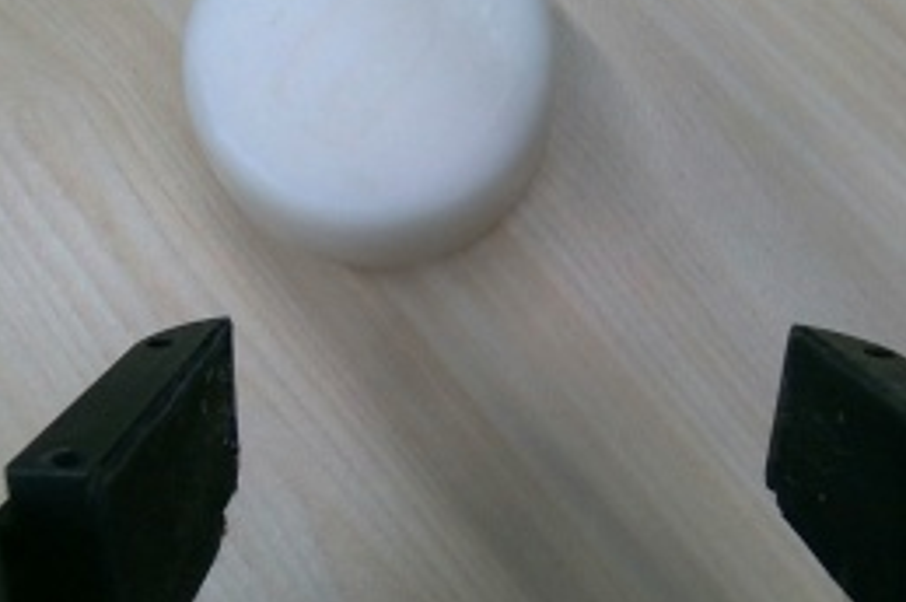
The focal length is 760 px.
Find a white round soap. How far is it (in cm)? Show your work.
Pixel: (372, 36)
Edges: (187, 77), (547, 77)
Apparent size = 547 - 187 = 360 px
Physical size ≈ 6.0 cm
Depth = focal length × physical size / apparent size = 760 × 6.0 / 360 = 12.7 cm
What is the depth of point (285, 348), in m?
0.156
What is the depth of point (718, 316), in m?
0.153
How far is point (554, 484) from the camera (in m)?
0.151
